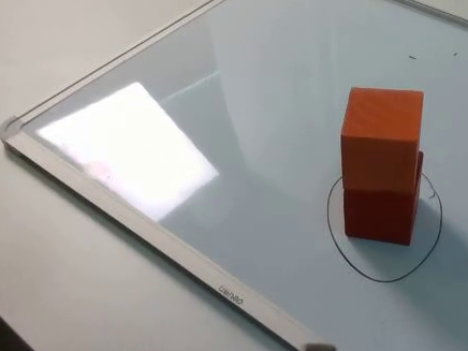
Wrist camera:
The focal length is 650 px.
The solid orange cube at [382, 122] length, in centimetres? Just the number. 6.7
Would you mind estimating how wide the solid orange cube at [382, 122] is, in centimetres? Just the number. 4.8
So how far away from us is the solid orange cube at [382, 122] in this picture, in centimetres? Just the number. 41.8
